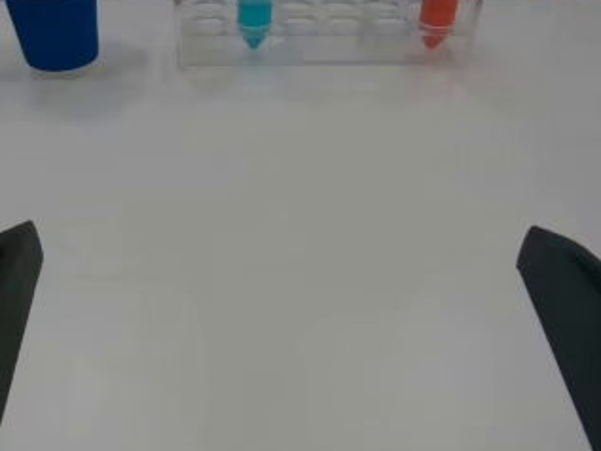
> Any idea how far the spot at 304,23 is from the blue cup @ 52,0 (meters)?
0.215 meters
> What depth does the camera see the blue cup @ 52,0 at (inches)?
17.2 inches
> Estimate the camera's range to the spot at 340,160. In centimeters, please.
41.4 centimeters
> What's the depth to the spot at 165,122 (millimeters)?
440 millimeters
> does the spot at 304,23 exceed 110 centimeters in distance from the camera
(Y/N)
N
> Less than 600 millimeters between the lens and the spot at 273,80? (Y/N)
Y
